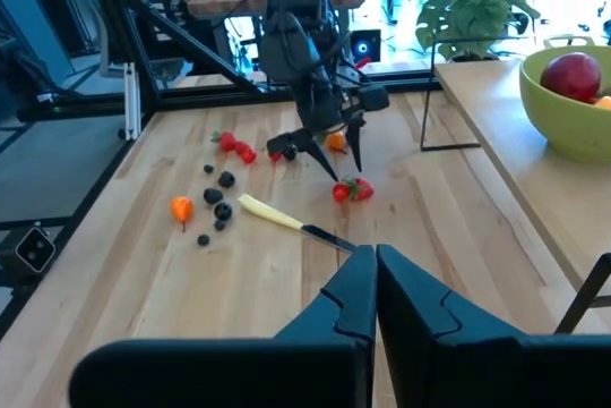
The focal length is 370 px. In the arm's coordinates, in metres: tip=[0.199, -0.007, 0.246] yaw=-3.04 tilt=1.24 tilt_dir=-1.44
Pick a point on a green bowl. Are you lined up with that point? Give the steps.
Green bowl: at (595, 135)
Going straight down, the gripper lands: below the picture
Gap right in the picture ≈ 0.179 m
Gap up in the picture ≈ 0.178 m
Picture right, in the arm's axes = (cos(yaw), sin(yaw)) = (cos(-3.04), sin(-3.04)) = (-0.995, -0.101)
Picture up, in the arm's axes = (-sin(yaw), cos(yaw)) = (0.101, -0.995)
Move = gap right × picture right + gap up × picture up = 0.179 × (-0.995, -0.101) + 0.178 × (0.101, -0.995) = (-0.160, -0.195) m
New position = tip + move = (0.199, -0.007) + (-0.160, -0.195) = (0.039, -0.202) m
Length of the move = √((-0.160)² + (-0.195)²) = 0.252 m
Lined up (within 0.02 m)? 0.252 ≥ 0.02, so no
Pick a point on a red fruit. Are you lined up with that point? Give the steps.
Red fruit: at (570, 74)
Going straight down, the gripper lands: below the picture
Gap right in the picture ≈ 0.180 m
Gap up in the picture ≈ 0.238 m
Picture right, in the arm's axes = (cos(yaw), sin(yaw)) = (cos(-3.04), sin(-3.04)) = (-0.995, -0.101)
Picture up, in the arm's axes = (-sin(yaw), cos(yaw)) = (0.101, -0.995)
Move = gap right × picture right + gap up × picture up = 0.180 × (-0.995, -0.101) + 0.238 × (0.101, -0.995) = (-0.155, -0.255) m
New position = tip + move = (0.199, -0.007) + (-0.155, -0.255) = (0.044, -0.262) m
Length of the move = √((-0.155)² + (-0.255)²) = 0.298 m
Lined up (within 0.02 m)? 0.298 ≥ 0.02, so no
